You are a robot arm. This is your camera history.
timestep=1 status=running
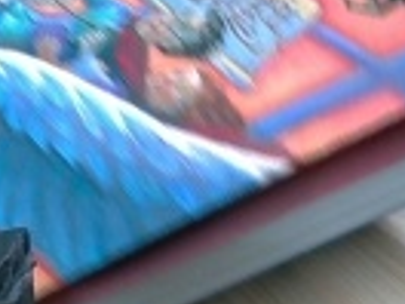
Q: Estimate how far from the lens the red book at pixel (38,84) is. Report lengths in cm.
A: Roughly 16.3 cm from the viewpoint.
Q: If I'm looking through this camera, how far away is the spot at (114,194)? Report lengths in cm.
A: Maybe 14.1 cm.
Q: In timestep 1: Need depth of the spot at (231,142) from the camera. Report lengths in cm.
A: Somewhere near 14.7 cm.
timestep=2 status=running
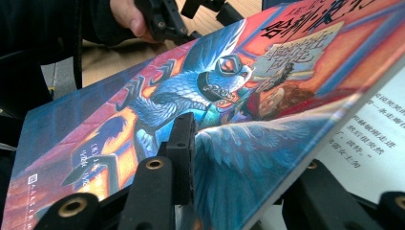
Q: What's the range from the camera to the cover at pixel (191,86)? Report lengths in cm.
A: Approximately 13.8 cm.
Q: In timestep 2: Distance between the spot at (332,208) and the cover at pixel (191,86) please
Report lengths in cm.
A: I get 10.4 cm.
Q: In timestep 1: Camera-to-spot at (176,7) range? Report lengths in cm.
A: The camera is 17.8 cm from the spot at (176,7).
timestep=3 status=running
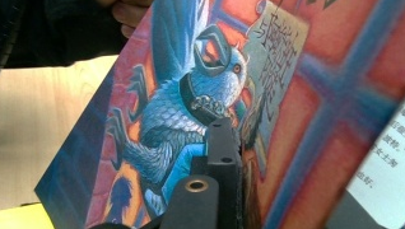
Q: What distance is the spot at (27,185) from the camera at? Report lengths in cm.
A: 27.7 cm from the camera.
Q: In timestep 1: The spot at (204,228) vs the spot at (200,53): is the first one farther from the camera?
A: no
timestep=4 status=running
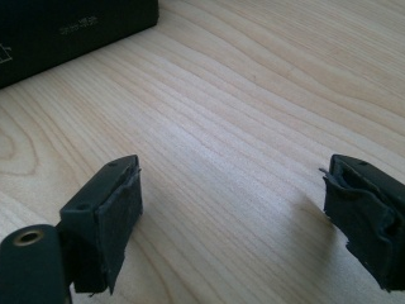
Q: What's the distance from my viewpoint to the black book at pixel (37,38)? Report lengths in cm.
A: Estimated at 12.6 cm.
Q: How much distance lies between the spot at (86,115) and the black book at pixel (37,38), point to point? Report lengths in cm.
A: I get 4.1 cm.
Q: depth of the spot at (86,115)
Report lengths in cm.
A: About 12.8 cm.
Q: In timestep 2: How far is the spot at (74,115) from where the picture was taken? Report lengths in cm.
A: 17.6 cm or so.
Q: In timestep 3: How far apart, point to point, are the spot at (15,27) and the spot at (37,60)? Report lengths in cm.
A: Estimated: 3.4 cm.
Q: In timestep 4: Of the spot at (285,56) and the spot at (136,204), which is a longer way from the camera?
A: the spot at (285,56)
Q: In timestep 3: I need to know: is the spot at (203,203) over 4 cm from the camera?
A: yes
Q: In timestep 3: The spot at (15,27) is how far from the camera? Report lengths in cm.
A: It's 24.2 cm away.
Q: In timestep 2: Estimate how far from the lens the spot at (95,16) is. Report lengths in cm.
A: The camera is 26.6 cm from the spot at (95,16).
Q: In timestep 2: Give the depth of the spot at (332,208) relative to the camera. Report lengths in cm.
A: It's about 5.1 cm away.
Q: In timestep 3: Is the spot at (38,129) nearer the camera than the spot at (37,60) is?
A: no
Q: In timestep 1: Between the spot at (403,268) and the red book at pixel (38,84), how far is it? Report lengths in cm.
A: Roughly 12.6 cm.
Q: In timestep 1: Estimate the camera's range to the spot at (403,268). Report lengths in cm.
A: About 21.1 cm from the camera.
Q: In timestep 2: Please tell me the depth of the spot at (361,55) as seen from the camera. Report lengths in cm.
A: Close to 6.2 cm.
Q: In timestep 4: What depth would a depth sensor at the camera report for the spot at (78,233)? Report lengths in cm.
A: It's 6.1 cm away.
